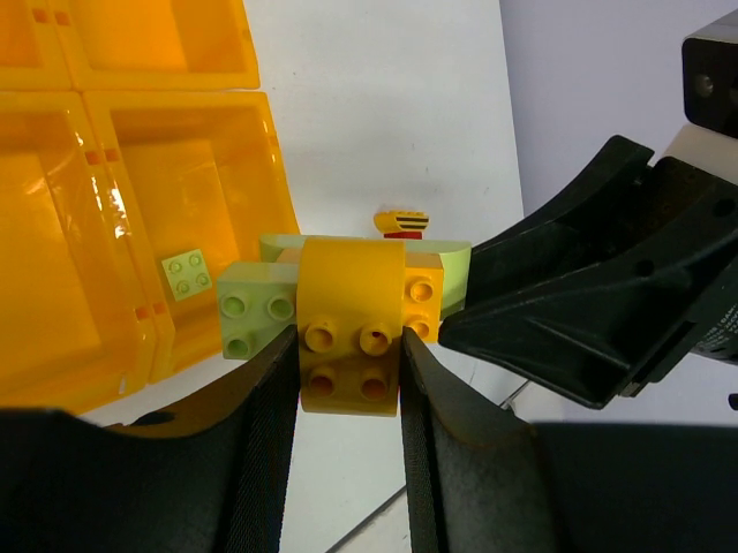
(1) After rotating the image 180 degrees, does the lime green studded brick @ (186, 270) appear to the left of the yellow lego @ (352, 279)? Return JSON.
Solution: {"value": "no"}
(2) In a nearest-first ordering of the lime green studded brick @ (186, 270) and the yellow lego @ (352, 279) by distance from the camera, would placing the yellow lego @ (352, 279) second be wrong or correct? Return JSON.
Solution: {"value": "wrong"}
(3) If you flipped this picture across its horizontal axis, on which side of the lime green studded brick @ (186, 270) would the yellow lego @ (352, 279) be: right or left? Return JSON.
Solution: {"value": "right"}
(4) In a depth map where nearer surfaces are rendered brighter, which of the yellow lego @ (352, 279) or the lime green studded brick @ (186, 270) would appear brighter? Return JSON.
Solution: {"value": "the yellow lego"}
